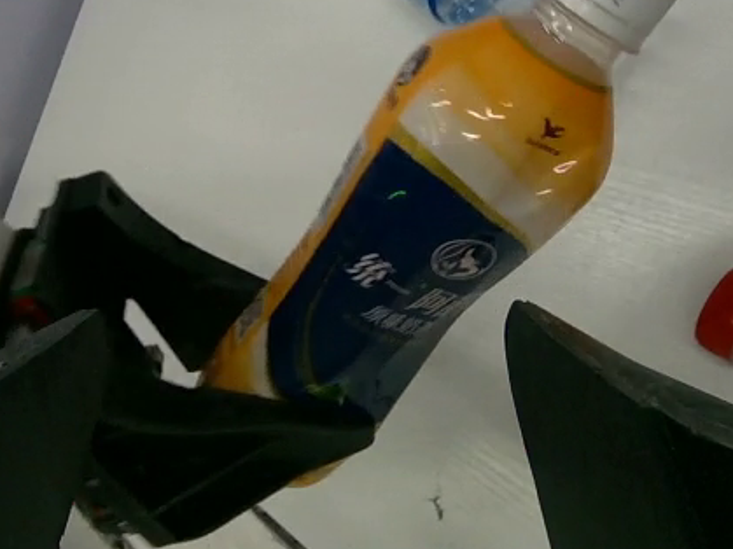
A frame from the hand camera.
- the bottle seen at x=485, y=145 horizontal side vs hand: right
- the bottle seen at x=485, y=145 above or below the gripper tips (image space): above
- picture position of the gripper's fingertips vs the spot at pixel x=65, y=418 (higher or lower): higher
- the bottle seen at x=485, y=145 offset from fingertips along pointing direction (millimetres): 48
